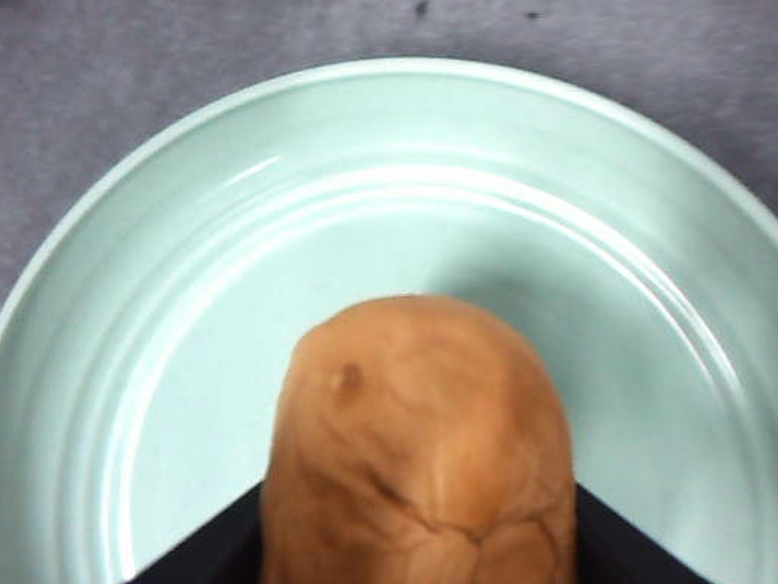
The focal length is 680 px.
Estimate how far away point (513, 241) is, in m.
0.154
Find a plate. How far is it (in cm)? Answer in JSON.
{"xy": [715, 372], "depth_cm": 14.3}
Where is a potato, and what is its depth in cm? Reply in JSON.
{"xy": [420, 539], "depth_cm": 9.1}
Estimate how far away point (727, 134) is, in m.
0.157
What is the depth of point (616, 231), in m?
0.147
